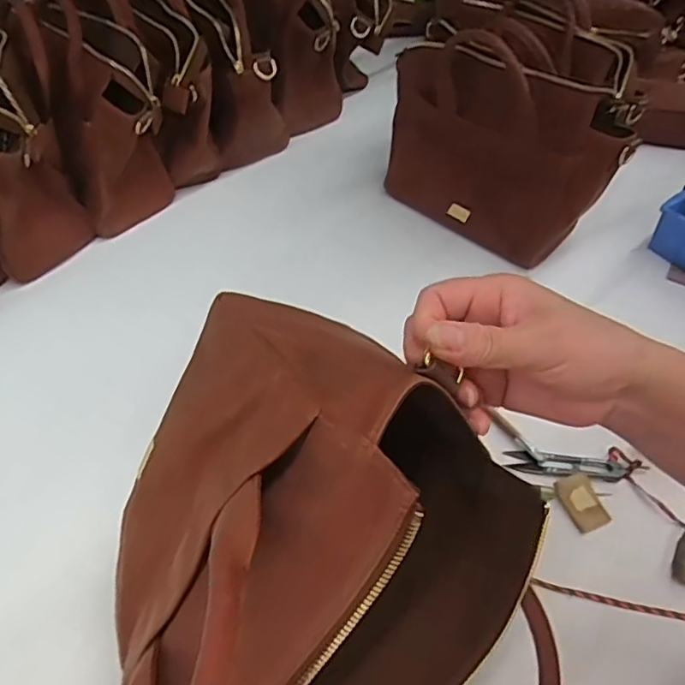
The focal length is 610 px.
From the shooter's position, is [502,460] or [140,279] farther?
[140,279]

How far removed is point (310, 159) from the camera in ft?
2.956

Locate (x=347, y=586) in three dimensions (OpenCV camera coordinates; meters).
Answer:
(0.002, 0.105, 0.261)

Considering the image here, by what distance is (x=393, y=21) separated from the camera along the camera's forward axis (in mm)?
1168

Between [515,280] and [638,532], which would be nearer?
[515,280]

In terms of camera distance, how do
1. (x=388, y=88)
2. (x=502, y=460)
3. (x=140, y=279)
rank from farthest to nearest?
(x=388, y=88) → (x=140, y=279) → (x=502, y=460)

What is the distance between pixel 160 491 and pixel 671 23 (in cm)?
115.0

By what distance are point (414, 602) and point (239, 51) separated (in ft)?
2.220

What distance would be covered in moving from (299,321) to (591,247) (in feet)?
1.672

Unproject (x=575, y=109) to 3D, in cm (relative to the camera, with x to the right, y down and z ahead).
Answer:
(24.2, -24.2, 63.0)

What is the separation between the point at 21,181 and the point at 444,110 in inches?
19.10

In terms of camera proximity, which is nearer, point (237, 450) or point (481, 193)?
point (237, 450)

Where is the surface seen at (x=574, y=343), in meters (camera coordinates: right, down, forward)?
(0.110, 0.001, 0.290)

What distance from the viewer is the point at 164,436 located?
388 millimetres

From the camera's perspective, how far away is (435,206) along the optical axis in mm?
785

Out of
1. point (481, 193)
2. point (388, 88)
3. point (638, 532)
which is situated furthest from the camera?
point (388, 88)

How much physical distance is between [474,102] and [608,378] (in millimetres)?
495

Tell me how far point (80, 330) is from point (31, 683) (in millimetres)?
467

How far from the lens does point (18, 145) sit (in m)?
0.625

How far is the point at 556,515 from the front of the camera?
517 millimetres

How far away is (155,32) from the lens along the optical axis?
0.737m

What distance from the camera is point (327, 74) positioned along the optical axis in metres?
0.923

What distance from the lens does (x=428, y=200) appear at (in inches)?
30.91
